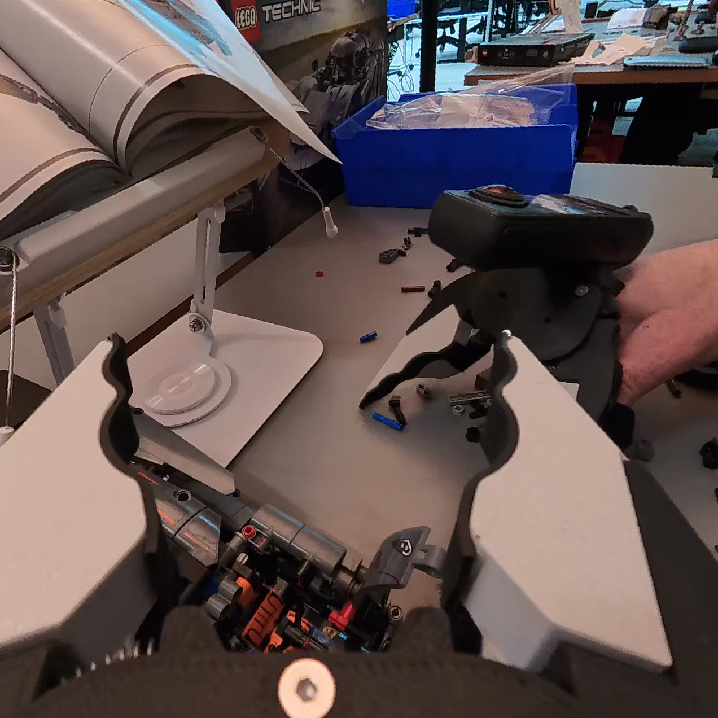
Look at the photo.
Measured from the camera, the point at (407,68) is 456.8 centimetres away.
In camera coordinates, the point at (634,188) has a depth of 63.9 centimetres.
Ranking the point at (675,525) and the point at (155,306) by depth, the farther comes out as the point at (155,306).
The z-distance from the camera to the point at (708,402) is 33.9 centimetres.
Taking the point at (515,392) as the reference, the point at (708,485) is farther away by 18.2 centimetres.
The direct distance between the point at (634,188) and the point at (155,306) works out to 61.8 centimetres.
